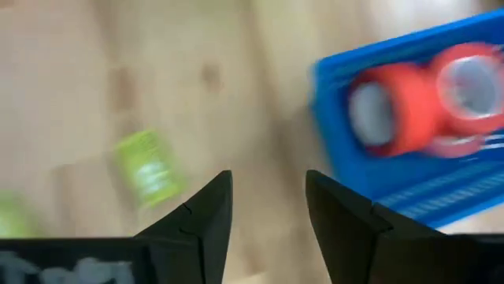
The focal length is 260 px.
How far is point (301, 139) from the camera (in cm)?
20.3
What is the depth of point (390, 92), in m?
0.160
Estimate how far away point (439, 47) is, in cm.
16.5
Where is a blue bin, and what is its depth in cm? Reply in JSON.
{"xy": [436, 189], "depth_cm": 18.9}
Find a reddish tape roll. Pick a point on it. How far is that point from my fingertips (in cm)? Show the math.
Where the fingertips would meet: pixel (275, 185), depth ~ 10.9 cm
Reddish tape roll: pixel (466, 69), depth ~ 16.4 cm
Ahead = object depth - fingertip depth = 16.4 - 10.9 = 5.5 cm
Right of the fingertips ~ 12.9 cm
Down from the fingertips ~ -6.5 cm
Straight-line distance = sqrt(ahead**2 + right**2 + down**2) = sqrt(5.5**2 + 12.9**2 + (-6.5)**2) = 15.5 cm
